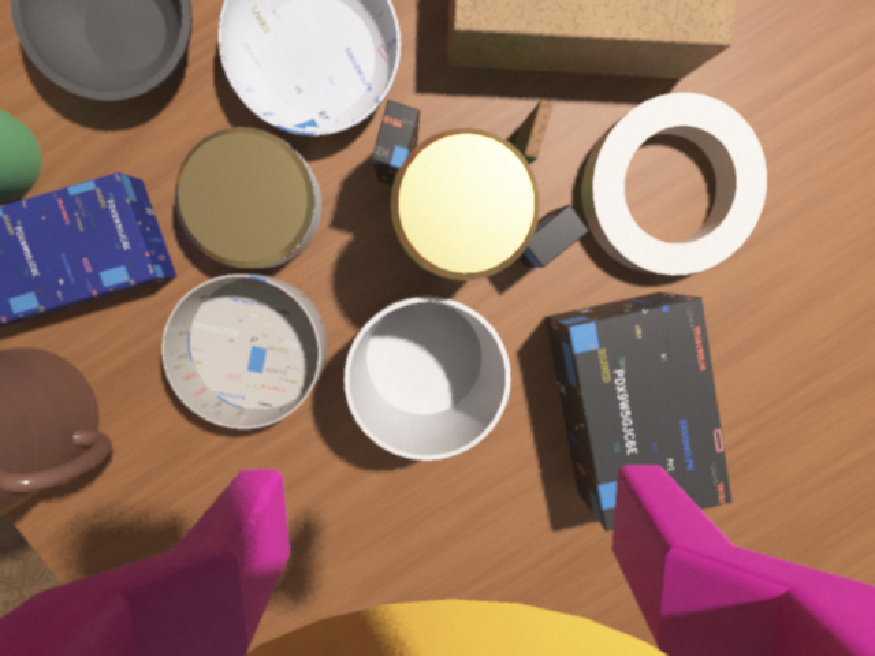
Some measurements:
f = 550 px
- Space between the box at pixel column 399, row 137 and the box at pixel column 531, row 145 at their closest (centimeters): 6 cm
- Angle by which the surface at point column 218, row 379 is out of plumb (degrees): 90 degrees
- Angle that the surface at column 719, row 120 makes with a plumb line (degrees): 90 degrees
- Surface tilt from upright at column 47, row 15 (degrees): 39 degrees
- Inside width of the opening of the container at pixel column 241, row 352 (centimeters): 9 cm
